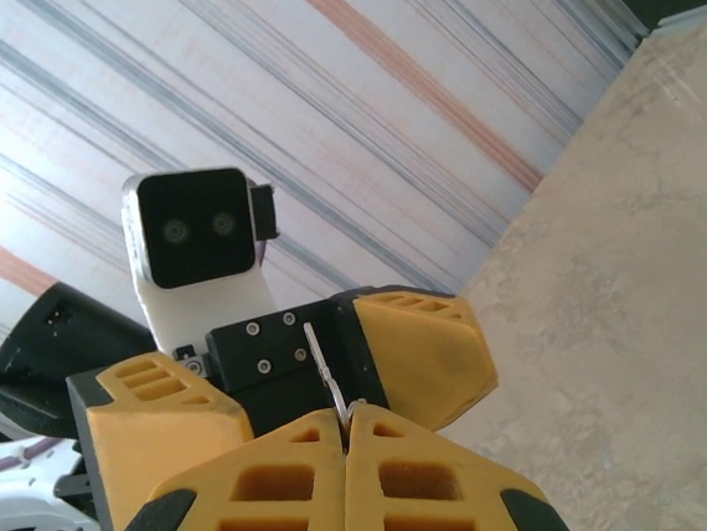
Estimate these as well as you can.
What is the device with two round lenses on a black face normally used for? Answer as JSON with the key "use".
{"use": "capturing images or video"}
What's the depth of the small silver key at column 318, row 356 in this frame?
7.3 inches.
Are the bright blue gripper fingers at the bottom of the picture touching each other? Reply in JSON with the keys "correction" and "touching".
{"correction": "The gripper fingers are yellow-orange, not bright blue.", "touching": true}
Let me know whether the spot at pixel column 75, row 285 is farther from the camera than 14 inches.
Yes.
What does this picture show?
A robot gripper holds a thin silver metal item between its closed fingers, with another robot gripper carrying a camera-like device behind it, near a beige mottled surface and a striped wall.
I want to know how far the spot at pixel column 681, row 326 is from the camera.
15.6 inches.
